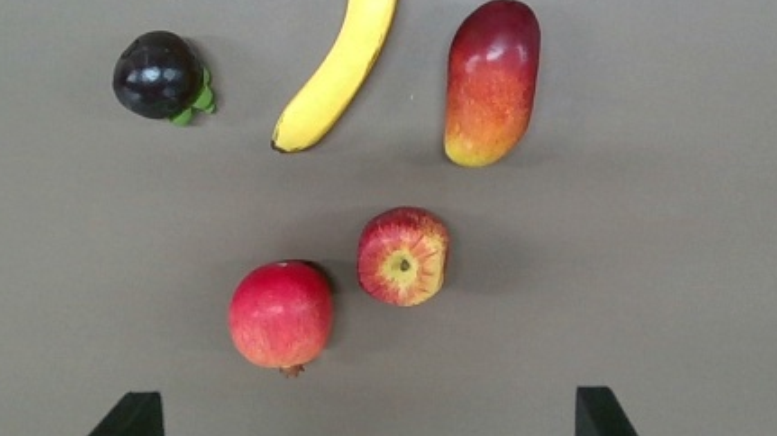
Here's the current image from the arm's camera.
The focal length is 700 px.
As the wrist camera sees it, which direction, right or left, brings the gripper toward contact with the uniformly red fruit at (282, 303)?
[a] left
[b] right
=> a
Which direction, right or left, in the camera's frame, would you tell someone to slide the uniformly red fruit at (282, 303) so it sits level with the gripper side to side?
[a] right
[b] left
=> a
